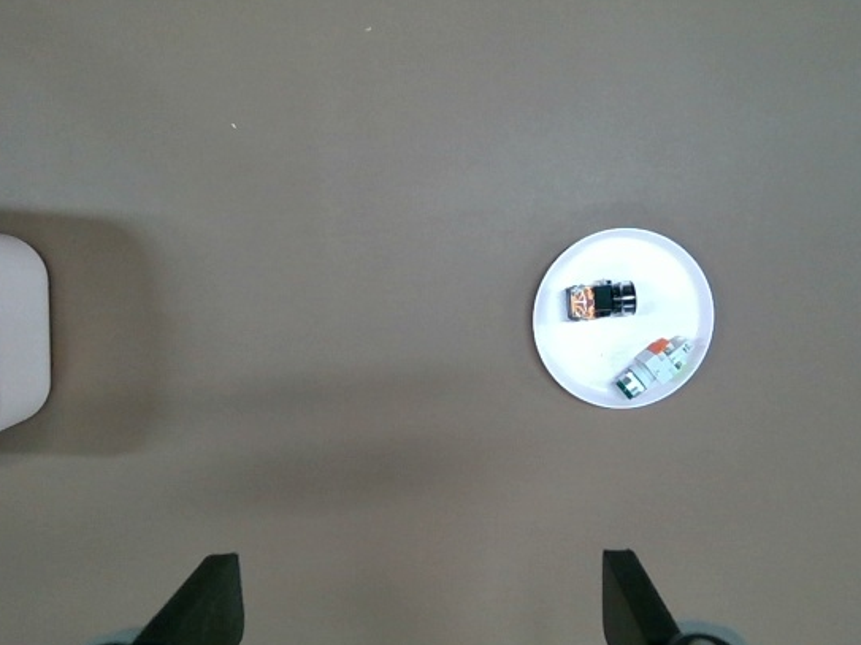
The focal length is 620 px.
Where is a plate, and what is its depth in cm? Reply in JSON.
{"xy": [582, 354], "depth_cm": 64.3}
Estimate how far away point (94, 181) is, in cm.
62.9
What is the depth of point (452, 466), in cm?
66.2
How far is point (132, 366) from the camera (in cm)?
65.2
